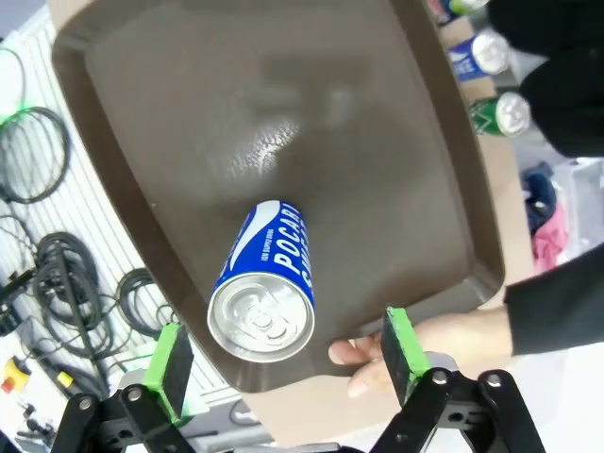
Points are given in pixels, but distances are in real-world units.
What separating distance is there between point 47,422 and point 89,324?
43.6 centimetres

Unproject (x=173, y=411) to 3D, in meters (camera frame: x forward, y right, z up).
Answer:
(0.098, -0.043, -0.059)

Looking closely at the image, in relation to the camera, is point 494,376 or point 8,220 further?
point 8,220

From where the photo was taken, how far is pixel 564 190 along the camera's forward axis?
130.3 centimetres

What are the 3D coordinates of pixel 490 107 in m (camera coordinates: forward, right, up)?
(0.337, 0.217, 0.147)

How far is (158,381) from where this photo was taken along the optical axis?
3.75 inches

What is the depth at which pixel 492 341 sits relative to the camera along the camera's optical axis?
0.908 ft

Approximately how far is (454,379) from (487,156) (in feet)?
1.560

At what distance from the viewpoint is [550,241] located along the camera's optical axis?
1.289 metres

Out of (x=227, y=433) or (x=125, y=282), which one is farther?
(x=227, y=433)

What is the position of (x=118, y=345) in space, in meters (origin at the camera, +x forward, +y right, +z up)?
(0.731, -0.452, -0.275)

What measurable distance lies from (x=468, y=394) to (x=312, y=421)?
24.72 inches

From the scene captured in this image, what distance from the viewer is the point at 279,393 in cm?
59.9

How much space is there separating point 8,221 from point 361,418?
36.77 inches

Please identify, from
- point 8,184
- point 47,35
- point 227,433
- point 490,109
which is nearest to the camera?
point 490,109

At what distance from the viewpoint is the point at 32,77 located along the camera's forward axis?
1.736ft

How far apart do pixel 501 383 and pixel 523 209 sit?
1.715 ft

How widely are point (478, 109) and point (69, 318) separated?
3.037 feet

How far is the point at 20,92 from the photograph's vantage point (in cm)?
52.5

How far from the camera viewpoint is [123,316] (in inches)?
27.46

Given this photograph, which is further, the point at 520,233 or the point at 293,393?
the point at 293,393

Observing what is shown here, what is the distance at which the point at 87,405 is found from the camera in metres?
0.079

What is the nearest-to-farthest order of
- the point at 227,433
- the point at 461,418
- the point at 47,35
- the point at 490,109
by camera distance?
the point at 461,418
the point at 490,109
the point at 47,35
the point at 227,433
